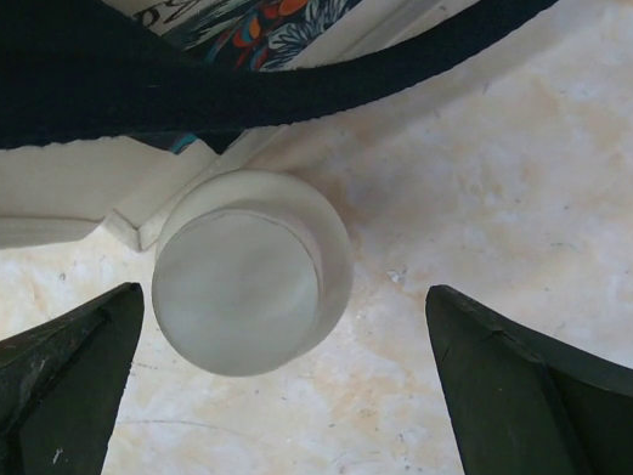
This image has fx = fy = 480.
Range to the spot at pixel x=153, y=346? Tell me briefly.

Relative to the camera, the spot at pixel x=153, y=346 sits at a depth of 29.1 centimetres.

Along the viewing direction, how far away is the spot at pixel x=538, y=218? Tell me briefly.

The spot at pixel x=538, y=218 is at a depth of 28.1 centimetres.

Is it more than 10 centimetres from the camera to the spot at pixel x=327, y=23?

yes

Let me know the depth of the spot at pixel x=621, y=12. Tell me briefly.

Relative to the camera, the spot at pixel x=621, y=12 sits at a depth of 26.7 centimetres.

